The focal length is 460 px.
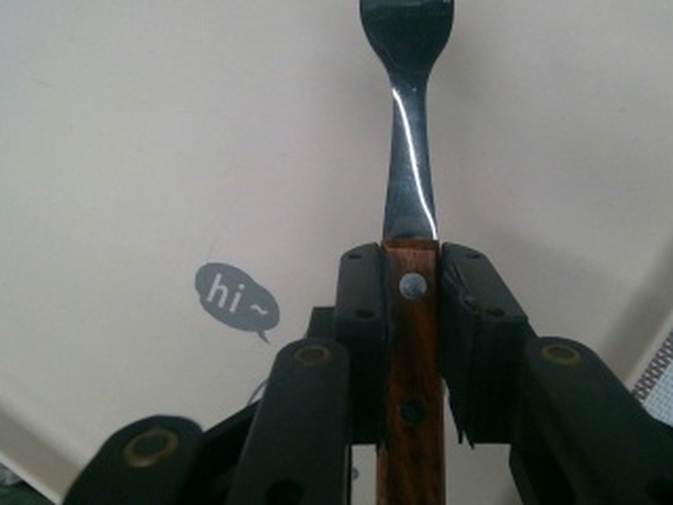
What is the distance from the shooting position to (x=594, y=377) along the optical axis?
6.0 cm

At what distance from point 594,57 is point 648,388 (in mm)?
103

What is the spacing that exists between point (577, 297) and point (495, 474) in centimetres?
6.1

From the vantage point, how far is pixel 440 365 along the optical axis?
0.286ft

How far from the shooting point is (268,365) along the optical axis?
155 millimetres

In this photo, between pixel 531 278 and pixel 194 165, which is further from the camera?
pixel 194 165

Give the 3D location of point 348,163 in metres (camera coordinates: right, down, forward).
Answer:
(0.004, -0.029, 0.151)

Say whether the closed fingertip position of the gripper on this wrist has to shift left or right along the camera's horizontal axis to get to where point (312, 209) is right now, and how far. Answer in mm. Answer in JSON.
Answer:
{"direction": "left", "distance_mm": 25}

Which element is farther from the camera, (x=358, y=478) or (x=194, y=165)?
(x=194, y=165)

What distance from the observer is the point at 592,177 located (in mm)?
135

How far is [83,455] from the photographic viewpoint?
0.169 m

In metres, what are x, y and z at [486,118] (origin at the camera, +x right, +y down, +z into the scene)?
(0.048, -0.042, 0.142)

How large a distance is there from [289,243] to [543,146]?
0.087 meters

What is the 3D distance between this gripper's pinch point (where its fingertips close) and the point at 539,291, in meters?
0.052

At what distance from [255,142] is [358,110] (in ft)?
0.120

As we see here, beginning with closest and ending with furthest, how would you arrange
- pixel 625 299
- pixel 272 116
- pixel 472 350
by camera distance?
1. pixel 472 350
2. pixel 625 299
3. pixel 272 116

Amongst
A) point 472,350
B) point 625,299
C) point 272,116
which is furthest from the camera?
point 272,116

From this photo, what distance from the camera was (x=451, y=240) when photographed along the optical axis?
0.144 metres

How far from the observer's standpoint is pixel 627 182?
13.2 centimetres

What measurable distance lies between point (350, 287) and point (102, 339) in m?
0.124

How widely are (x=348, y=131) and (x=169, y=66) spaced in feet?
0.225

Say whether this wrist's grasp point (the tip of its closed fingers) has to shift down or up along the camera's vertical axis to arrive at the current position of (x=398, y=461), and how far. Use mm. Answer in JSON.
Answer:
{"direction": "down", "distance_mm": 35}

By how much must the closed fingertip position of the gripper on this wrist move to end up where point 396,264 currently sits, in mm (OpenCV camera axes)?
(-6, -4, -24)

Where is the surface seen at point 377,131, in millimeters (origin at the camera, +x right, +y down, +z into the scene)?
(14, -40, 149)

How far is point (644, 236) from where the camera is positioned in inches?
5.14

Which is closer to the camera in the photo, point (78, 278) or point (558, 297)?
point (558, 297)

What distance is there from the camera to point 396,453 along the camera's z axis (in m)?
0.090
